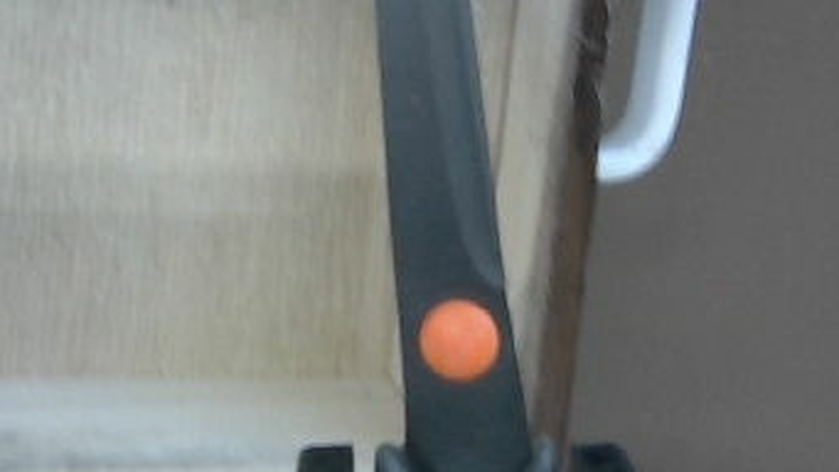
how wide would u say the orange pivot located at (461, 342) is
1.0 centimetres
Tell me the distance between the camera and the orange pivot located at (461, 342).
14.3 centimetres
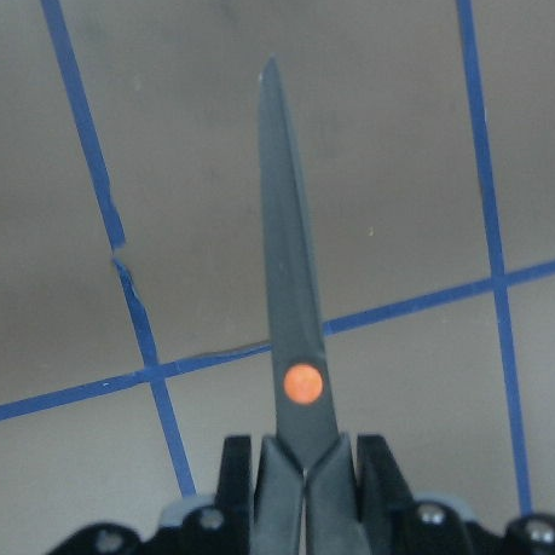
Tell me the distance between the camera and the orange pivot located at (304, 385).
14.2 centimetres
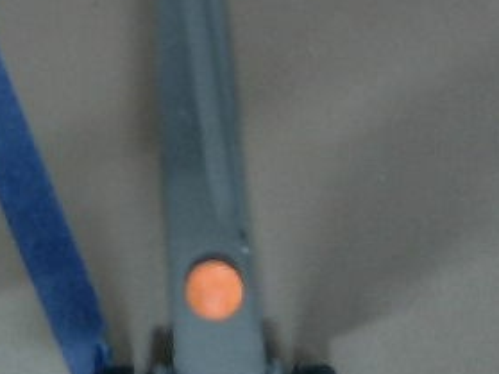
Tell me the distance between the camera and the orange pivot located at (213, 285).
14.6 centimetres
